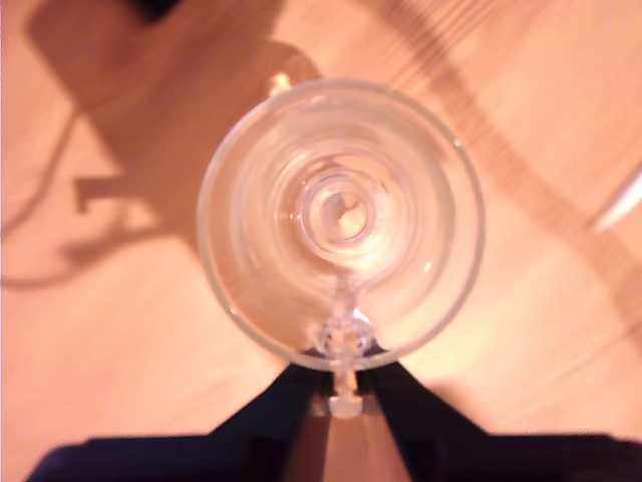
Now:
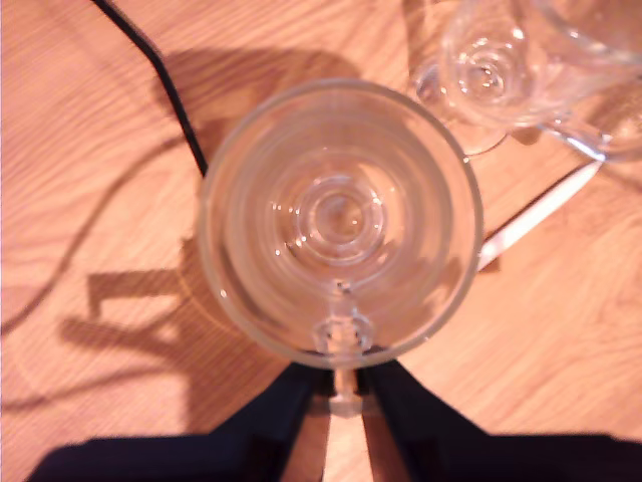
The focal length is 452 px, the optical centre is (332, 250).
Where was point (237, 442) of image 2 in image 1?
on the gripper
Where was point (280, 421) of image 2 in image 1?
on the gripper
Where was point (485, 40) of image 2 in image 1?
out of view
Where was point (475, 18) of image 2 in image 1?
out of view
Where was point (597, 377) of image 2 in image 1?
out of view
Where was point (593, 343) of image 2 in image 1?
out of view
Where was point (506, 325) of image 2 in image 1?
out of view
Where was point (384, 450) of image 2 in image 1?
on the gripper
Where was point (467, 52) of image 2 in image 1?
out of view
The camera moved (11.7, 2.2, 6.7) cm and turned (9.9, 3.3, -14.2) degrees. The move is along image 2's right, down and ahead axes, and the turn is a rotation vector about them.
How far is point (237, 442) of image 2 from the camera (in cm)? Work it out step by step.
Match in image 1: it moves with the camera, so can't triangulate
Depth ≈ 5.8 cm
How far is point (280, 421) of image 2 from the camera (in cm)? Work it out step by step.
Match in image 1: it moves with the camera, so can't triangulate
Depth ≈ 8.4 cm
